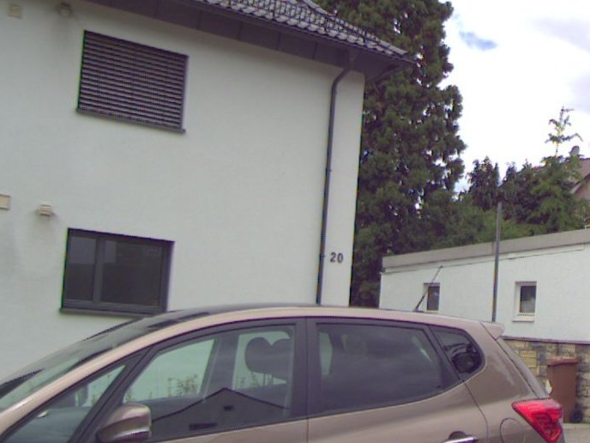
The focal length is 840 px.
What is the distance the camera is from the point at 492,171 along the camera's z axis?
40.5m

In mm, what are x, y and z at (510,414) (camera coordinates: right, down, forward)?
(1126, 964, 4257)

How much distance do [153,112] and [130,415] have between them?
411 inches

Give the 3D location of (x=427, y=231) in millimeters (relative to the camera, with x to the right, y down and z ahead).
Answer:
(5600, 360, 35326)

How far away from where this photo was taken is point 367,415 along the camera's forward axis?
3.90 meters

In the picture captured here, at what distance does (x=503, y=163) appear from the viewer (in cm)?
4440

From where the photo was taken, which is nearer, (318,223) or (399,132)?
(318,223)

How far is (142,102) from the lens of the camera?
43.7ft

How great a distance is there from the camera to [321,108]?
573 inches

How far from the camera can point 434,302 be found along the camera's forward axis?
1912 centimetres

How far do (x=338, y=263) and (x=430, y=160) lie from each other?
2321cm

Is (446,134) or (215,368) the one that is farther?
(446,134)

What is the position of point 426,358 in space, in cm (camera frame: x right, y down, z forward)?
(67, 67, 423)

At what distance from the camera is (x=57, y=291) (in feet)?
41.7

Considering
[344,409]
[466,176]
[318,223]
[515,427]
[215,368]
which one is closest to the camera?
[344,409]

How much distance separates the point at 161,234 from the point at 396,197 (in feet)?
75.6

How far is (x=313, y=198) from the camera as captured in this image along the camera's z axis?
14.4 metres

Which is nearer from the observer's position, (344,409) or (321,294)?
(344,409)

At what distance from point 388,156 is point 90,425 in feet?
106

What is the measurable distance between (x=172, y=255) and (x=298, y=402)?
9584 millimetres

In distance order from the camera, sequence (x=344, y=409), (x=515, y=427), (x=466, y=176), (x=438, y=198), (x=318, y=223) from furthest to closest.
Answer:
(x=466, y=176) → (x=438, y=198) → (x=318, y=223) → (x=515, y=427) → (x=344, y=409)

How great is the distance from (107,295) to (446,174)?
2588 centimetres

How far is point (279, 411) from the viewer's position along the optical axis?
371 centimetres
